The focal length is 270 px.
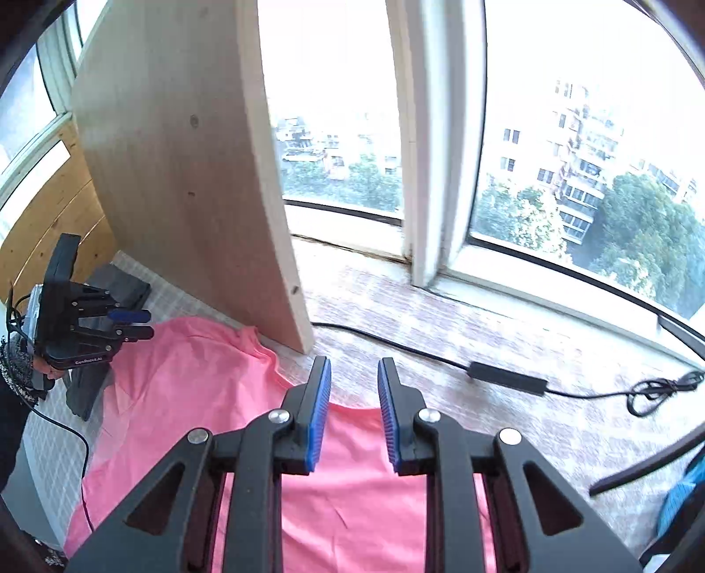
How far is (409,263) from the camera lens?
277 mm

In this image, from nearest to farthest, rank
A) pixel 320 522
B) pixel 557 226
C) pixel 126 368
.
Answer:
pixel 320 522
pixel 557 226
pixel 126 368

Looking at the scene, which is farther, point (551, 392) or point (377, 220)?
point (377, 220)

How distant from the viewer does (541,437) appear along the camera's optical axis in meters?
0.161

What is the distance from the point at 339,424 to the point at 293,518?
0.086m

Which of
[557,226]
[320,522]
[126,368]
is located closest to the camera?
[320,522]

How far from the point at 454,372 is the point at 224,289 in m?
0.222

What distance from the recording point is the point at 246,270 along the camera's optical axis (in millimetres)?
199

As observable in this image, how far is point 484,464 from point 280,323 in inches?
7.60

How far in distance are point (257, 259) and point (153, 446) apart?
0.738ft

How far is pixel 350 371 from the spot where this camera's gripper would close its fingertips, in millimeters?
101

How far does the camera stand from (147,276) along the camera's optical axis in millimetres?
359

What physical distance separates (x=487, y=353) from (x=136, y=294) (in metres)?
0.458

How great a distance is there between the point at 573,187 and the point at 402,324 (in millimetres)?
201

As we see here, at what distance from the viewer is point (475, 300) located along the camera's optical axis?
9.61 inches

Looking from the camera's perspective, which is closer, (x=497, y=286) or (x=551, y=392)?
(x=551, y=392)

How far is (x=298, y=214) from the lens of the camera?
32.6 centimetres

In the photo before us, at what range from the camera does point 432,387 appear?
207mm

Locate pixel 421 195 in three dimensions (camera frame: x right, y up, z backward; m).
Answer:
(0.053, 0.078, -0.198)

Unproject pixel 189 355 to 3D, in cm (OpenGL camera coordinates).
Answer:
(-17.5, -6.5, -24.7)

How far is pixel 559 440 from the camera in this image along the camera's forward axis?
0.154 m

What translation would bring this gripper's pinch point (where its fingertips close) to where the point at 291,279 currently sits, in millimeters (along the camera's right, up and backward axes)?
(-45, 48, -61)

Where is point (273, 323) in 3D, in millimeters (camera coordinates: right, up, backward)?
(-69, -24, -229)

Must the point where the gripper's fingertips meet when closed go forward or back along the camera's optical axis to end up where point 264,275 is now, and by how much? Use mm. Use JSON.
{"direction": "forward", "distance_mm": 61}

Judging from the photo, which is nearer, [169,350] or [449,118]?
[449,118]

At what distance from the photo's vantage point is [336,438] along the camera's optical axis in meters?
0.182

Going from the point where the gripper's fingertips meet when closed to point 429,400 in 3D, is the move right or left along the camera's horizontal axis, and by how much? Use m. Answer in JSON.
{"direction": "right", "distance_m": 0.060}
